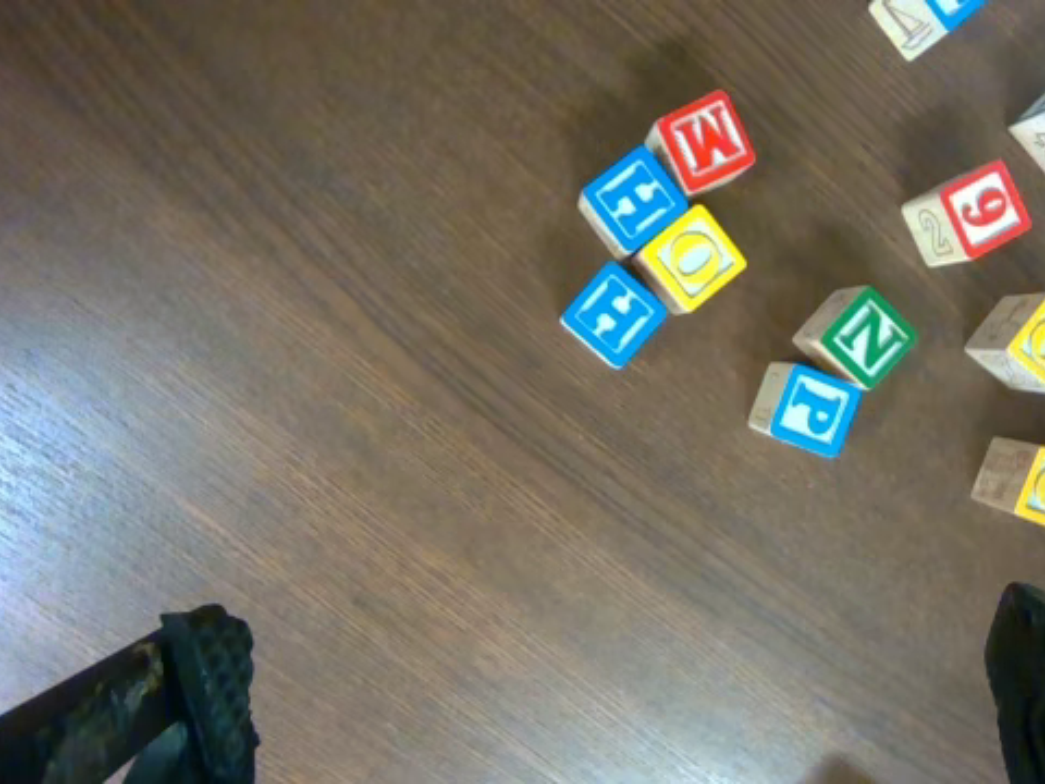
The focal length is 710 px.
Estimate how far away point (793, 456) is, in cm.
31.1
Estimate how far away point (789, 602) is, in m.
0.316
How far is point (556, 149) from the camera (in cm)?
29.5
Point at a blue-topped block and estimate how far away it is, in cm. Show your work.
Location: (632, 203)
Opposite edges: (596, 230), (667, 176)
Size in pixels = √((667 - 596)² + (230 - 176)²) = 89 px
True size ≈ 3.4 cm
Distance from the camera = focal length · true size / size in pixels = 710 · 3.4 / 89 = 27.1 cm
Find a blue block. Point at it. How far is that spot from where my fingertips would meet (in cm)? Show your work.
Where the fingertips would meet: pixel (591, 644), depth ≈ 9.5 cm
Blue block: pixel (612, 316), depth ≈ 27.1 cm
Forward = object depth - fingertip depth = 27.1 - 9.5 = 17.6 cm
Right of the fingertips ≈ 0.6 cm
Down from the fingertips ≈ -6.3 cm
Distance = √(forward² + right² + down²) = √(17.6² + 0.6² + (-6.3)²) = 18.7 cm
